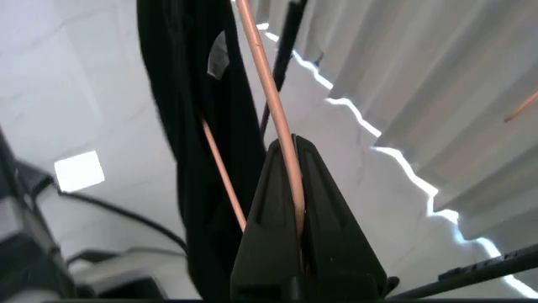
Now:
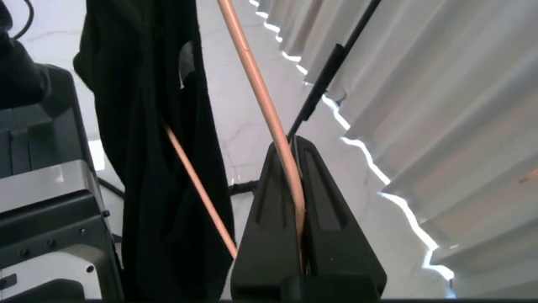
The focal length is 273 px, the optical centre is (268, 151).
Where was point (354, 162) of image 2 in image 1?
[342, 121]
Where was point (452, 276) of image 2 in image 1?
[457, 216]
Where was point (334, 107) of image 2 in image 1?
[314, 68]
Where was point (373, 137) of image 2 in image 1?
[358, 93]
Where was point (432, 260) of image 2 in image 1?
[435, 206]
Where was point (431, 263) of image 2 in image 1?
[435, 209]
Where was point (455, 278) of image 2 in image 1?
[460, 218]
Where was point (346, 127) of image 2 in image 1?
[329, 87]
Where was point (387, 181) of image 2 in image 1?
[379, 134]
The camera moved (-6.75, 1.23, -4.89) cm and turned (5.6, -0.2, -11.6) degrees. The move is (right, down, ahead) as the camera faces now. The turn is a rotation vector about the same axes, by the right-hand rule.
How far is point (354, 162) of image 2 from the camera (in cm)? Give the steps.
In image 1: (342, 121)
Lens distortion: small
Without the rotation = (342, 121) rotated by (-5.6, 0.2, 11.6) degrees = (345, 163)
Disparity in x = 345 - 354 = -9 px, too small to triangulate
Depth: about 158.2 cm
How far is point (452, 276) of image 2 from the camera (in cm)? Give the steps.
In image 1: (457, 216)
Lens distortion: small
Without the rotation = (457, 216) rotated by (-5.6, 0.2, 11.6) degrees = (445, 284)
Disparity in y = 284 - 276 = 8 px, too small to triangulate
Depth: about 124.6 cm
